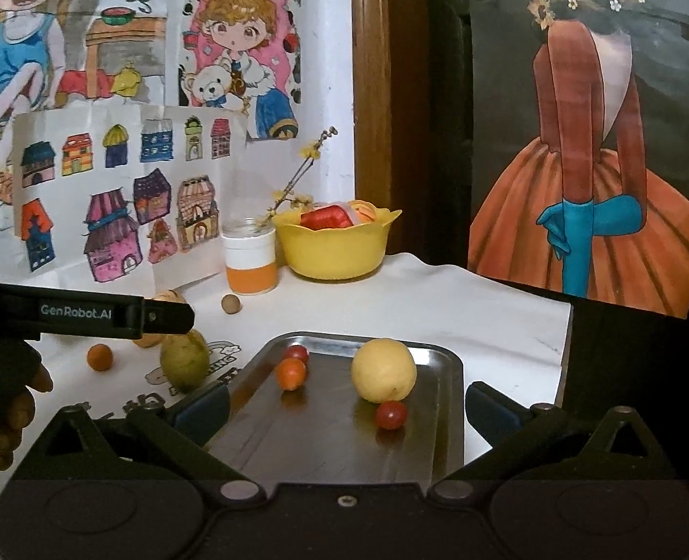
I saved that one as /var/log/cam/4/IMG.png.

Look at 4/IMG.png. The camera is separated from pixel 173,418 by 8.8 centimeters.
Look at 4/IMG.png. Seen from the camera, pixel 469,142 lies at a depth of 76.0 centimeters.
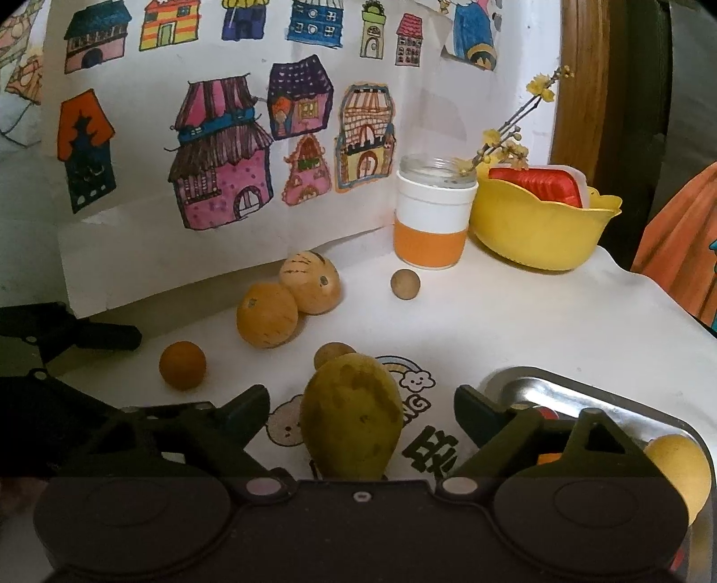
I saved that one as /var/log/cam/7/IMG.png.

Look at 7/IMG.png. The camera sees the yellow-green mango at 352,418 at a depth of 14.2 centimeters.
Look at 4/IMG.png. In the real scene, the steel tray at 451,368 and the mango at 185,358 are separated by 25.3 centimeters, point to point.
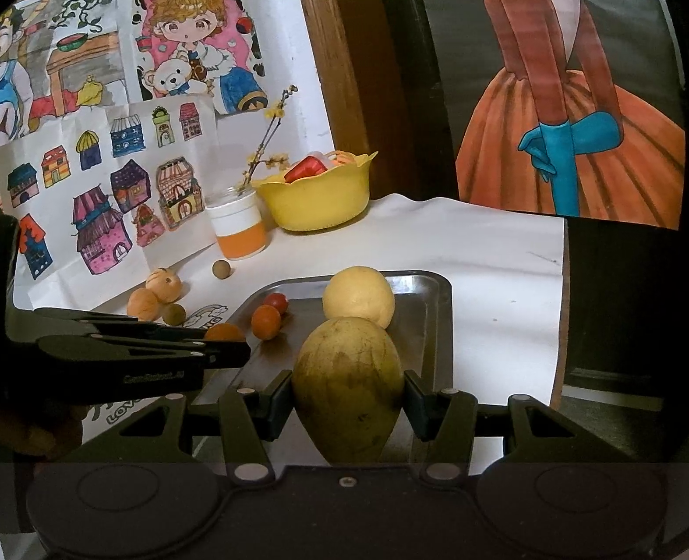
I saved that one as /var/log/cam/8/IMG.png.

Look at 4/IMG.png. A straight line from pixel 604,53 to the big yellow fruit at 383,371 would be 80.3 centimeters long.
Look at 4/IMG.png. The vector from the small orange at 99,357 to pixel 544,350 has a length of 51.2 centimeters.
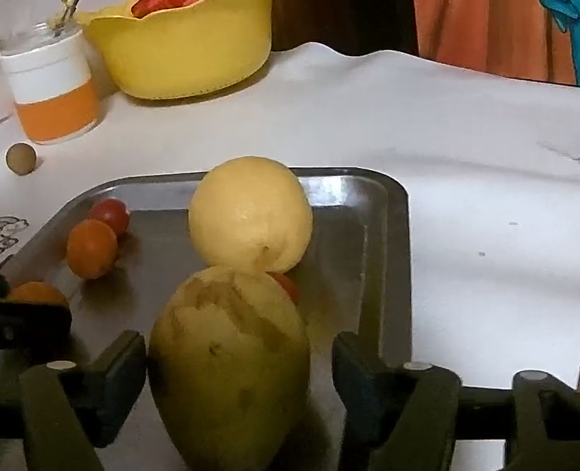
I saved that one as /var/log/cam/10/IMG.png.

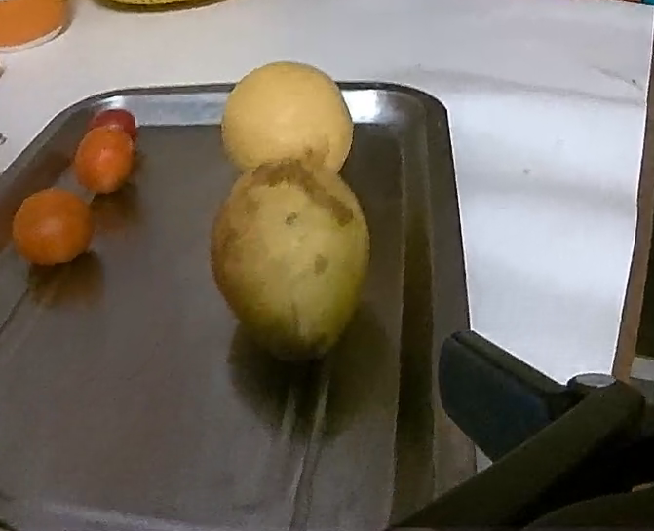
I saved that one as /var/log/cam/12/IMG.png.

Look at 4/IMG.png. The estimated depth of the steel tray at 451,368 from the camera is 33.6 centimeters.
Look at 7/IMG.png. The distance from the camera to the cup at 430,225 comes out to 31.5 centimeters.
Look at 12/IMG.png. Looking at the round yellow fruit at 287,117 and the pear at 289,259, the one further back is the round yellow fruit.
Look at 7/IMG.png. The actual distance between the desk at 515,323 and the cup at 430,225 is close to 12.4 centimeters.
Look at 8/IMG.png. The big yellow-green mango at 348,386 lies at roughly 11.2 centimeters from the camera.
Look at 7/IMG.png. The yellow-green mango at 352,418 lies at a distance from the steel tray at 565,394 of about 15.4 centimeters.
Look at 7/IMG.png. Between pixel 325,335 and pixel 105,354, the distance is 18.8 centimeters.
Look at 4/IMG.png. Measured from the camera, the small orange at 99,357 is 33.6 centimeters away.
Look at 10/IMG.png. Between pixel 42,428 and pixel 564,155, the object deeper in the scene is pixel 564,155.
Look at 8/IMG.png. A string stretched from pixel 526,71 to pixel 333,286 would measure 66.9 centimeters.
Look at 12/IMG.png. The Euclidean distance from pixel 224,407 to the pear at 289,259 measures 5.0 centimeters.
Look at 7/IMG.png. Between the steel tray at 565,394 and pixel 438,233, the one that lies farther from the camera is pixel 438,233.
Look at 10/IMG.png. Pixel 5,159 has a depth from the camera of 44.0 centimeters.
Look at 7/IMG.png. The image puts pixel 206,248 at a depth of 23.2 centimeters.
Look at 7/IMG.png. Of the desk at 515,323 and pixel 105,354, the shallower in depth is pixel 105,354.
